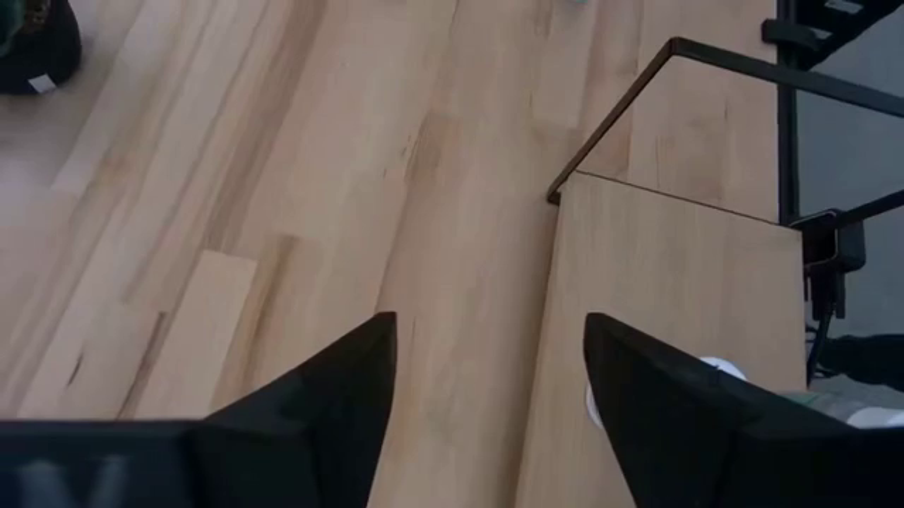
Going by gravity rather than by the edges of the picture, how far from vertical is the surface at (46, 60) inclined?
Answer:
About 15°
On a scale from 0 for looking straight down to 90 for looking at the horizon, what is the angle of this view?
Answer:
About 18°
